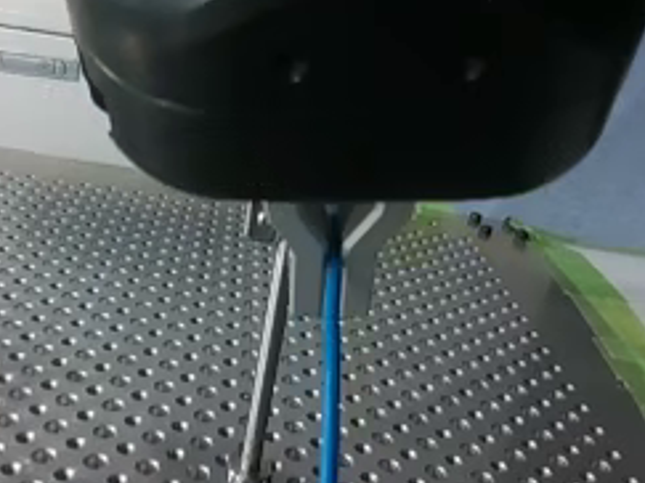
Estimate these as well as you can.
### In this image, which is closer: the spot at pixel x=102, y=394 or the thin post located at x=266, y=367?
thin post located at x=266, y=367

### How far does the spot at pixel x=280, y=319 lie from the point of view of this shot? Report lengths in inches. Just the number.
11.3

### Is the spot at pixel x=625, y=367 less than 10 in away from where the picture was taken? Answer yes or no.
No.

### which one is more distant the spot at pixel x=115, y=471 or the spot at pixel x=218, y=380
spot at pixel x=218, y=380

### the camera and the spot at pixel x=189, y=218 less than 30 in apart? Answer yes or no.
Yes.

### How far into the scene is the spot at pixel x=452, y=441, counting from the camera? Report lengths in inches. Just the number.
14.4

